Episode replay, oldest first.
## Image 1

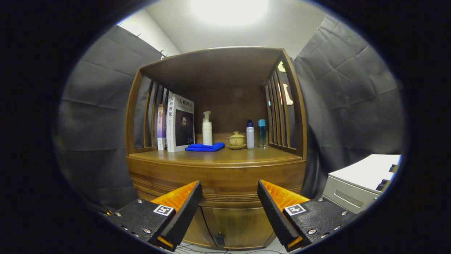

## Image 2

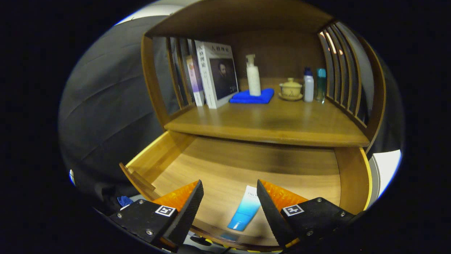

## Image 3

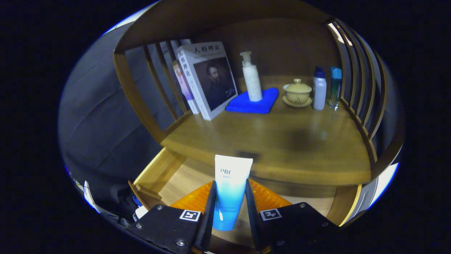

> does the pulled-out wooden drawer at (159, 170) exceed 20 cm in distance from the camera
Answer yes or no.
Yes.
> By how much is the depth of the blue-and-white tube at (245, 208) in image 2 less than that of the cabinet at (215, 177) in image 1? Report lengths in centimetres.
8.2 cm.
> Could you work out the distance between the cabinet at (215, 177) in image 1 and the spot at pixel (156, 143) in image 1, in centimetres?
36.5 cm.
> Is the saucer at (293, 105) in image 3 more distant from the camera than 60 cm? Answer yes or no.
No.
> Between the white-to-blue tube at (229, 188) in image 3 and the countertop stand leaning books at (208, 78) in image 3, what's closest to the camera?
The white-to-blue tube.
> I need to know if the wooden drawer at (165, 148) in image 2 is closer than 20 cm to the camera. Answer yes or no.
No.
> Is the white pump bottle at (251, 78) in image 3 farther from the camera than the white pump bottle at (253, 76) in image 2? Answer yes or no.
No.
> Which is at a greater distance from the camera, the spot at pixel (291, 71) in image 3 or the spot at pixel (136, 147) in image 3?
The spot at pixel (136, 147) in image 3.
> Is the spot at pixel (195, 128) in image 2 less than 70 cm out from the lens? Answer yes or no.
Yes.
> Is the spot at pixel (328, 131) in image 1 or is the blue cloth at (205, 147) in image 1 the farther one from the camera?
The spot at pixel (328, 131) in image 1.
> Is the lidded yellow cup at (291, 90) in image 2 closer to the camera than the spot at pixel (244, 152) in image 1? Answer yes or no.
Yes.
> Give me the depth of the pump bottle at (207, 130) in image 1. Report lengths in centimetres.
54.2 cm.
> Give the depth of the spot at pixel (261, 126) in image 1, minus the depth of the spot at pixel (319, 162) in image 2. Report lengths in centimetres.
28.6 cm.
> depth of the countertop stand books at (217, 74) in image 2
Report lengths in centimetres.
36.4 cm.
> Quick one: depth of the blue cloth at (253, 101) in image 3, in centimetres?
35.3 cm.
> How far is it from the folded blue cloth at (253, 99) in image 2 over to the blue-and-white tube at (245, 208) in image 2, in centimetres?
35.7 cm.
